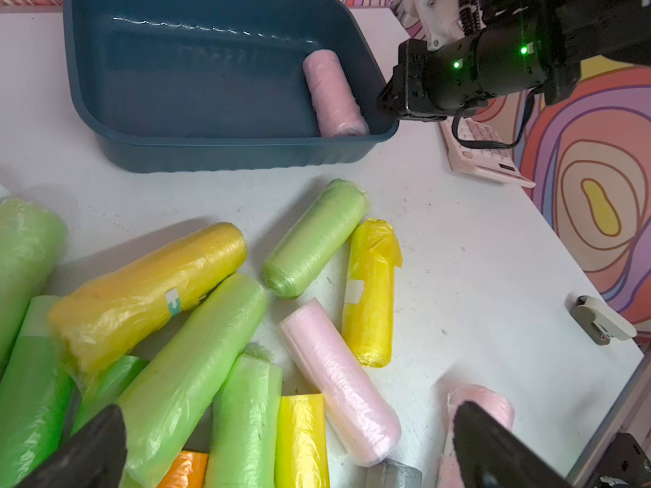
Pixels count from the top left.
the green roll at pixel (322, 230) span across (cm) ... 4.8
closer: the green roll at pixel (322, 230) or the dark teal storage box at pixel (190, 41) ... green roll
